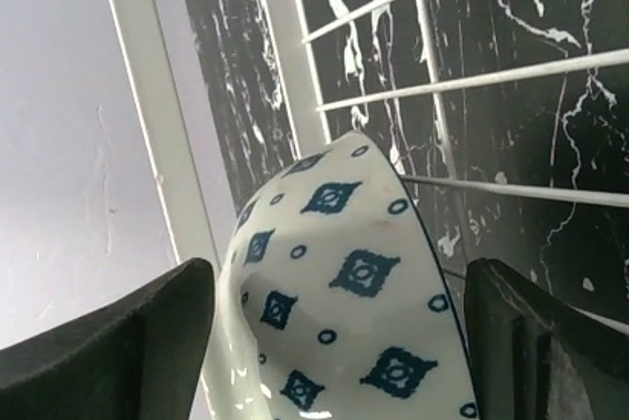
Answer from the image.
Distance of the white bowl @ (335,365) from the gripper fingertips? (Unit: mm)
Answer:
The separation between the fingertips and the white bowl measures 26 mm.
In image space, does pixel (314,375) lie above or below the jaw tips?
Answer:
Pixel (314,375) appears below the jaw tips in the picture.
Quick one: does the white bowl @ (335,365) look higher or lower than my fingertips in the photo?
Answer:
The white bowl @ (335,365) is lower in the photo.
